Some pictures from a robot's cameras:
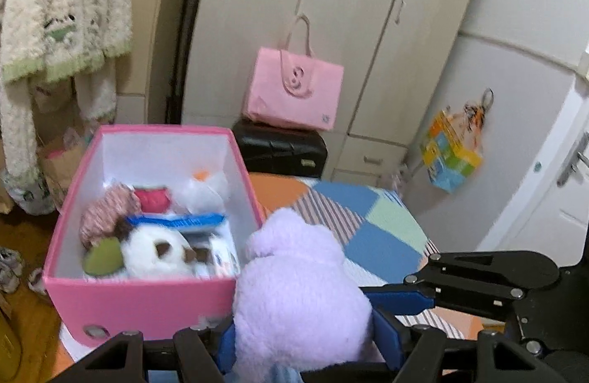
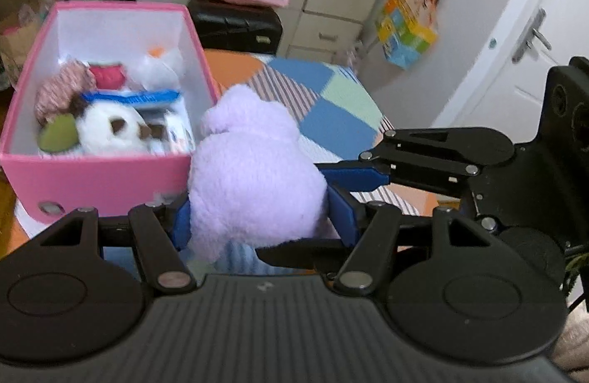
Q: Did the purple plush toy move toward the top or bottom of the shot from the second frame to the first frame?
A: bottom
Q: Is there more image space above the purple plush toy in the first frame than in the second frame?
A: yes
